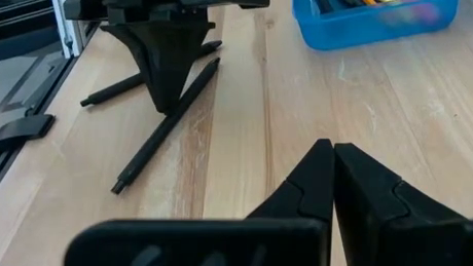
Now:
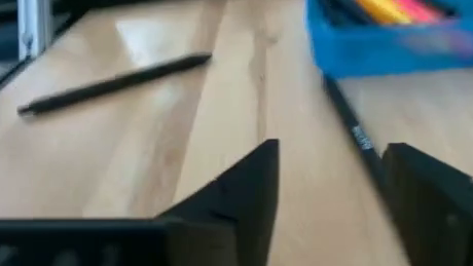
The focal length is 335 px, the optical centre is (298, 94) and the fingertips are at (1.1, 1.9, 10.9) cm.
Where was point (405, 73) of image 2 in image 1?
[378, 41]
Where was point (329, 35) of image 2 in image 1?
[313, 21]
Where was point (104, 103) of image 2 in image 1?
[143, 92]
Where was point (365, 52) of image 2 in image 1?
[343, 30]
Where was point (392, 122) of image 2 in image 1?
[365, 84]
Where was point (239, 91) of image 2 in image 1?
[246, 73]
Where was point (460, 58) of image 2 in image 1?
[422, 25]
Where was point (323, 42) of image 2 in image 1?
[308, 26]
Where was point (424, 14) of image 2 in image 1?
out of view
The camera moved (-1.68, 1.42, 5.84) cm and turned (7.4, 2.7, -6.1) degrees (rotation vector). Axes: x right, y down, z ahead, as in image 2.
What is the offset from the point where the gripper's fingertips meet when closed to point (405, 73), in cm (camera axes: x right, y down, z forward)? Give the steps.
In image 1: (378, 41)
Lens distortion: small
Without the rotation = (378, 41) rotated by (-7.4, -2.7, 6.1) degrees = (364, 93)
Shift in x = 364 - 405 = -41 px
Pixels from centre = 364 - 298 = 66 px
Depth = (focal length * move right - pixels from centre * move ahead) / shift = (335 * (-1.68) - 66 * 5.84) / (-41) = (-562.8 - 385.44) / (-41) = -948.24 / (-41) = 23.1 cm
Right of the camera = (x - centre x) * depth / focal length = (405 - 298) * 23.1 / 335 = 7.4 cm
Down from the camera = (y - centre y) * depth / focal length = (73 - 94) * 23.1 / 335 = -1.4 cm
From the fingertips = (right, down, depth) - fingertips = (7.4, -1.4, 23.1) - (1.1, 1.9, 10.9) = (6.3, -3.3, 12.2) cm
Is that point where the fingertips would close? no
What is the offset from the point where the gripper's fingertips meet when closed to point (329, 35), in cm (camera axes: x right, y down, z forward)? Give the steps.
In image 1: (313, 21)
Lens distortion: small
Without the rotation = (313, 21) rotated by (-7.4, -2.7, 6.1) degrees = (302, 66)
Shift in y = 66 - 35 = 31 px
Pixels from centre = 66 - 94 = -28 px
Depth = (focal length * move down - pixels from centre * move ahead) / shift = (335 * 1.42 - (-28) * 5.84) / 31 = (475.7 - (-163.52)) / 31 = 639.22 / 31 = 20.6 cm
Right of the camera = (x - centre x) * depth / focal length = (329 - 298) * 20.6 / 335 = 1.9 cm
Down from the camera = (y - centre y) * depth / focal length = (35 - 94) * 20.6 / 335 = -3.6 cm
From the fingertips = (right, down, depth) - fingertips = (1.9, -3.6, 20.6) - (1.1, 1.9, 10.9) = (0.8, -5.5, 9.7) cm
Is that point where the fingertips would close? no
